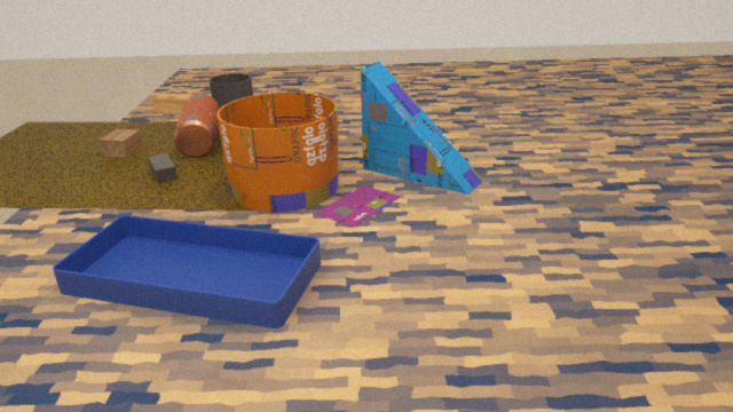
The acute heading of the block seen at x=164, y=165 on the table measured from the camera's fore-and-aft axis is 27°.
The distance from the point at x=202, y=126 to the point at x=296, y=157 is 21 cm.
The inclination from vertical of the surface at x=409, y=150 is 0°.
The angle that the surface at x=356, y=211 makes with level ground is 0°.
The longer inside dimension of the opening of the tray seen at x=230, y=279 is 21 cm.
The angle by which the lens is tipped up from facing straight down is 63°.
